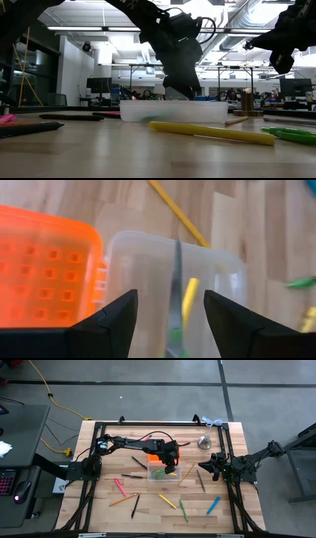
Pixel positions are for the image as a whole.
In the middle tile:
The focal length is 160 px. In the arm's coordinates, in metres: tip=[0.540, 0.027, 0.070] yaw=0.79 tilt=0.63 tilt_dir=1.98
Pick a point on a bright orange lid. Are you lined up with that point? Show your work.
Bright orange lid: pixel (47, 269)
Spot straight below the gripper: (154, 301)
Error right in the image ≈ -0.097 m
Error up in the image ≈ 0.025 m
Image right, in the arm's axes = (cos(yaw), sin(yaw)) = (cos(0.79), sin(0.79)) = (0.704, 0.710)
Image up, in the arm's axes = (-sin(yaw), cos(yaw)) = (-0.710, 0.704)
Move = error right × image right + error up × image up = -0.097 × (0.704, 0.710) + 0.025 × (-0.710, 0.704) = (-0.086, -0.051) m
Target = tip + move = (0.540, 0.027) + (-0.086, -0.051) = (0.454, -0.024) m
Distance to move = √((-0.086)² + (-0.051)²) = 0.100 m
Lined up (within 0.02 m)? 0.100 ≥ 0.02, so no
